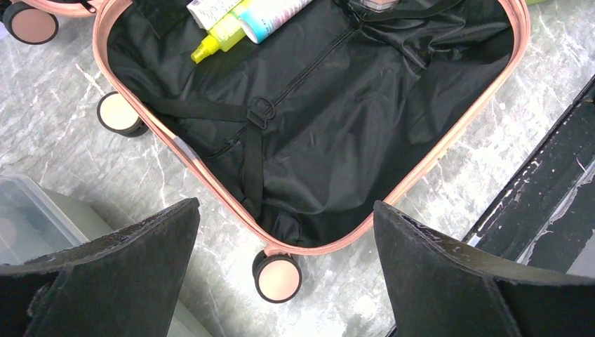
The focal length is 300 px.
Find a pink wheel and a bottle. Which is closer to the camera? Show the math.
Pink wheel: pixel (276, 268), depth: about 34.2 cm
Bottle: pixel (226, 33), depth: about 43.3 cm
Depths: 34.2 < 43.3
Closer to the camera: pink wheel
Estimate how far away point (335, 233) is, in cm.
33.5
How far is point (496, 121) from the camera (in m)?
0.443
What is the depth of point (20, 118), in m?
0.437
